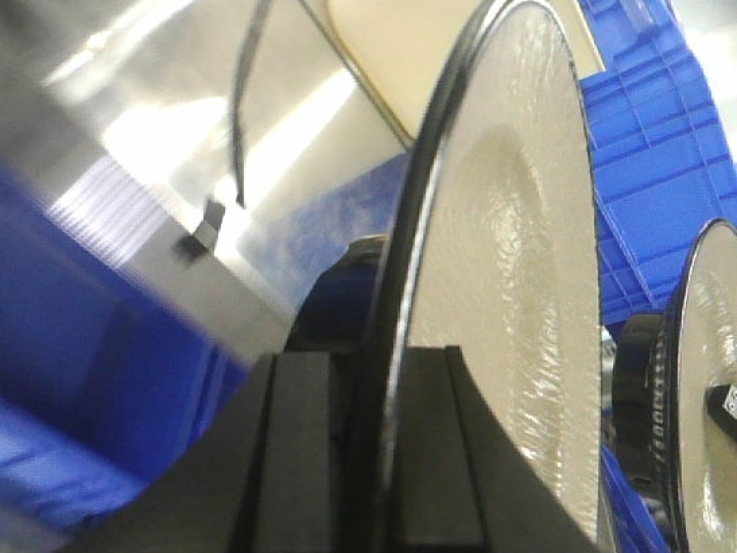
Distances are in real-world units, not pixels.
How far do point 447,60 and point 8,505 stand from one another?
691mm

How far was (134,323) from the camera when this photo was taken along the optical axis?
0.945 metres

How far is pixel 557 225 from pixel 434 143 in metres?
0.125

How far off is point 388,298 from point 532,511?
0.112 ft

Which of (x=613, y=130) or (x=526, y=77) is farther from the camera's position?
(x=613, y=130)

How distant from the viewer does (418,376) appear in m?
0.100

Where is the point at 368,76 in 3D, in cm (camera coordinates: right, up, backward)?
(0.0, 20.5, -66.9)

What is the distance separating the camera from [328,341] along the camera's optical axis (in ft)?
0.373

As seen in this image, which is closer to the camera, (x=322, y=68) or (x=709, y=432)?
(x=709, y=432)

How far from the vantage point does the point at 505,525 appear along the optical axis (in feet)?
0.242

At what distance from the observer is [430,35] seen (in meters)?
0.644

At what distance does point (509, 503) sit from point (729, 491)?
0.416 meters

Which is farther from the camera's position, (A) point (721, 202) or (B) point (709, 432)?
(A) point (721, 202)

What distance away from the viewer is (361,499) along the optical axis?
0.082m

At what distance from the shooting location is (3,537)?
0.648m

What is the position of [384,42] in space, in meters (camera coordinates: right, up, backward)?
(0.016, 0.232, -0.647)

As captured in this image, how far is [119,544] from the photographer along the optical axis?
0.066 m

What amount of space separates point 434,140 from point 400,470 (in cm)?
5.3

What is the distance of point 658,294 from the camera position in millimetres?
1003

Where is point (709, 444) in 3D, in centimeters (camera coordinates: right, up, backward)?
(20.4, -10.0, -41.3)

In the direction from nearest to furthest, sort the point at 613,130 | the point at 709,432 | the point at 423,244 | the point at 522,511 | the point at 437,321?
the point at 522,511 < the point at 423,244 < the point at 437,321 < the point at 709,432 < the point at 613,130

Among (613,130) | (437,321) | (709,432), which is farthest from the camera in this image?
(613,130)
